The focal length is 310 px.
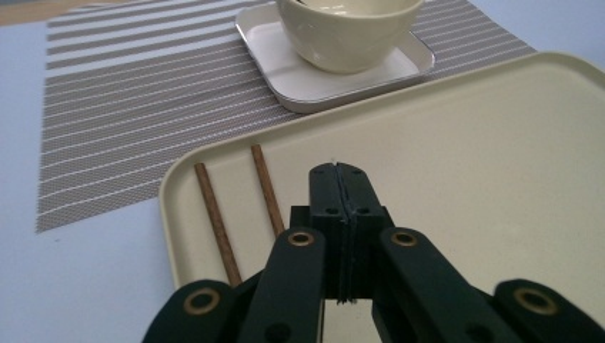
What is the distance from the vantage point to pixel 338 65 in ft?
0.811

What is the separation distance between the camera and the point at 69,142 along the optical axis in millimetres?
216

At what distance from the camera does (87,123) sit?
227mm

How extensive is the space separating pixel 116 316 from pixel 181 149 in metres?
0.109

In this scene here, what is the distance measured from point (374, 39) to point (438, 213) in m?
0.129

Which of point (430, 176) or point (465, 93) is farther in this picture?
point (465, 93)

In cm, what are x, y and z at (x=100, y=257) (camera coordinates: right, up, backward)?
(-11.1, -4.8, -16.9)

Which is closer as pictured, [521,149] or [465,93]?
[521,149]

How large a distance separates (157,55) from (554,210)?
33.3 centimetres

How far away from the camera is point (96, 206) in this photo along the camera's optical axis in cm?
18.8

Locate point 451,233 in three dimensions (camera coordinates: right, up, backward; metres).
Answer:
(0.090, -0.038, -0.184)

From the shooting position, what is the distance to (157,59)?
0.909 feet

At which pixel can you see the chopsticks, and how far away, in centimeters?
(266, 189), 19.5 centimeters

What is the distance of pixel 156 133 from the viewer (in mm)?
224

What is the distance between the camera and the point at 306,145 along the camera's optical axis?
0.220 m

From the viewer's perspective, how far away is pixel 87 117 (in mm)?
230

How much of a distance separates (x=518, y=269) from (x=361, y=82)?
175mm
